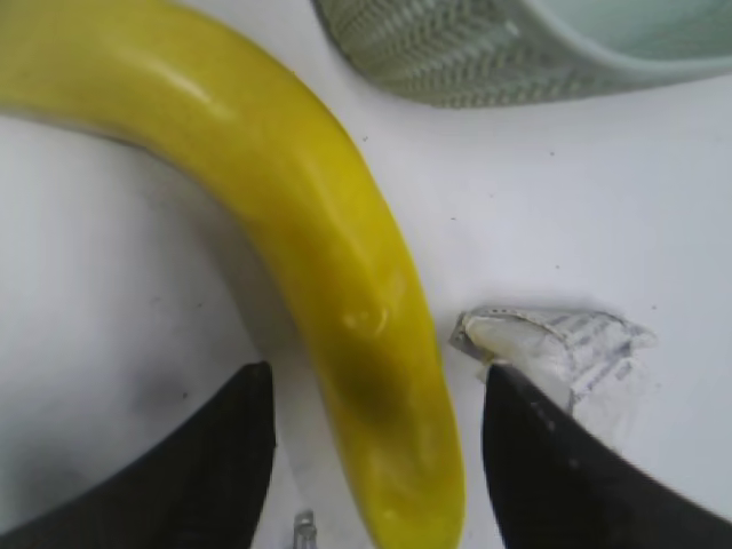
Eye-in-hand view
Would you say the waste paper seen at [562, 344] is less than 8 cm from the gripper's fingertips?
yes
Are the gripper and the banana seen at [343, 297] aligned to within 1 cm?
no
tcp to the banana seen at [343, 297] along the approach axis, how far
2.0 cm
